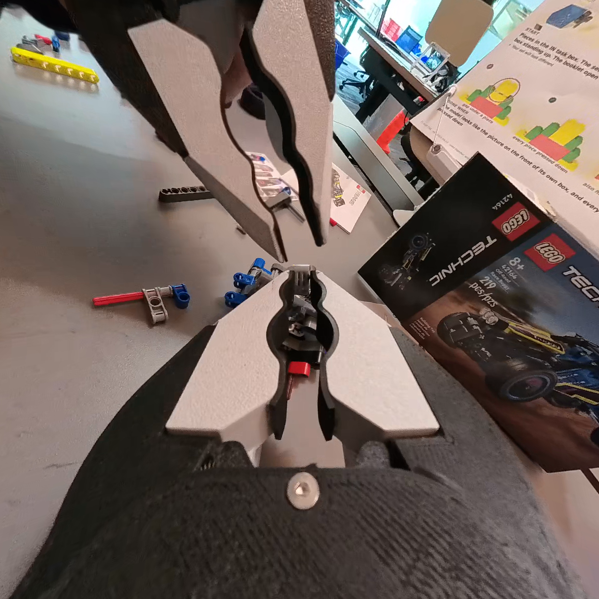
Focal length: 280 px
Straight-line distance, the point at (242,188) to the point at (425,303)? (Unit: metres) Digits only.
0.199

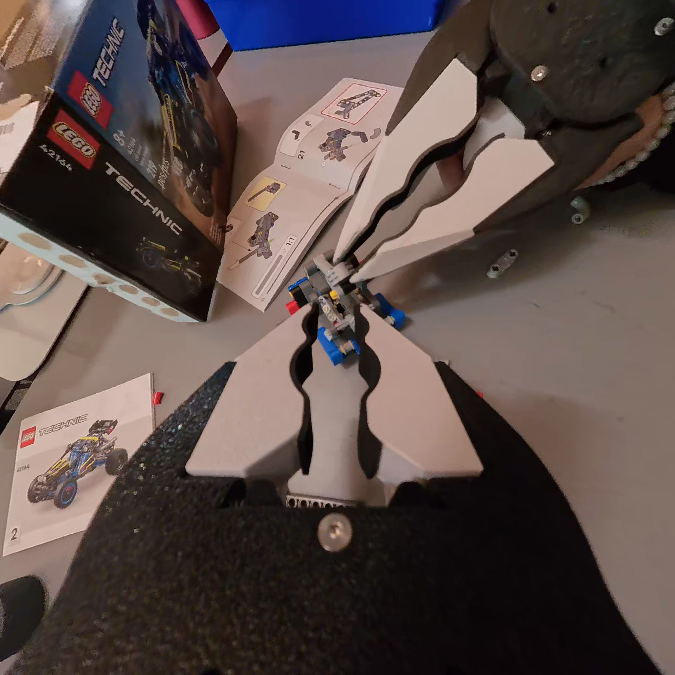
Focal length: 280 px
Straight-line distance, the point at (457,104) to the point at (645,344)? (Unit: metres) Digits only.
0.176

